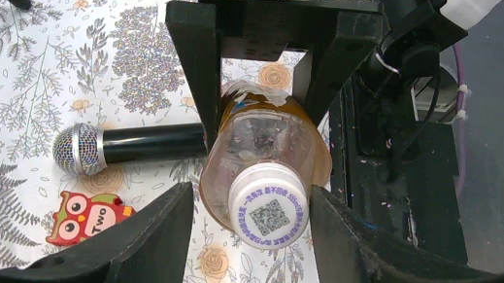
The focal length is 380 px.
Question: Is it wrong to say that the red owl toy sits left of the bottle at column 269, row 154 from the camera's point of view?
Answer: no

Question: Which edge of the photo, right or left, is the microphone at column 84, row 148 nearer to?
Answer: left

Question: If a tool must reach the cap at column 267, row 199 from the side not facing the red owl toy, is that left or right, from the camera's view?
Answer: right

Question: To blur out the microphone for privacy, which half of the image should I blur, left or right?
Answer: left

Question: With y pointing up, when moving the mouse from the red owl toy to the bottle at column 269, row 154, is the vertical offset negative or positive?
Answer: positive

